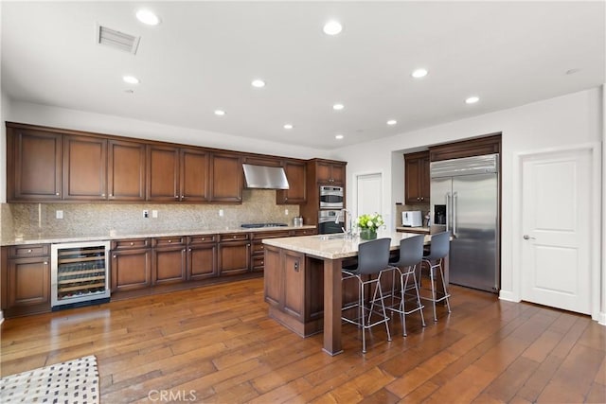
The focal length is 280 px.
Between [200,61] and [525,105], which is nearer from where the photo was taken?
[200,61]

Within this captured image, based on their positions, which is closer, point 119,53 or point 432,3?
point 432,3

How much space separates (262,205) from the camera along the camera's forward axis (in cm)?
599

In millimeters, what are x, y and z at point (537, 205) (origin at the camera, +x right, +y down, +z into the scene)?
(3212, 52, 3787)

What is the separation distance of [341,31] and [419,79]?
132 centimetres

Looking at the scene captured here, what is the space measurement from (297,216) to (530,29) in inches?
202

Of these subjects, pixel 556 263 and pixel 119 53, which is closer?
pixel 119 53

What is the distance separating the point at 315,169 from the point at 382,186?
1.48 metres

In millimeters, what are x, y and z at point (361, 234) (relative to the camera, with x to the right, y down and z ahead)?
(717, 397, 3404)

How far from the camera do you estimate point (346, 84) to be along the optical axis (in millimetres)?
3184

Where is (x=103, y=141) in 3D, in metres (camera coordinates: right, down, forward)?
(-2.92, -0.89, 4.05)

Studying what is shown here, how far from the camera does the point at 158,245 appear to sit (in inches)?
165

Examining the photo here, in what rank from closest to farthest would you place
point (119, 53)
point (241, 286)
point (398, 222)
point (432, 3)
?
point (432, 3), point (119, 53), point (241, 286), point (398, 222)

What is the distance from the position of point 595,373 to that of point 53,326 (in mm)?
5167

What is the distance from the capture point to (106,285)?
379cm

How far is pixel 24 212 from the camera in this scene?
375cm

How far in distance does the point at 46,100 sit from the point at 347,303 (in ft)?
15.6

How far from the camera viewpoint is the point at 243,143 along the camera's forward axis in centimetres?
577

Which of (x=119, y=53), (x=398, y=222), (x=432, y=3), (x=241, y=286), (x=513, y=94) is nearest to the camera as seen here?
(x=432, y=3)

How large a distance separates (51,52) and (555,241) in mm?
6010

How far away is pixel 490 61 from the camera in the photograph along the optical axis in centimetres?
266

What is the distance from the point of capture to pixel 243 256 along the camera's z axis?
16.4 feet

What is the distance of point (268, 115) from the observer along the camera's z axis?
4.35 metres
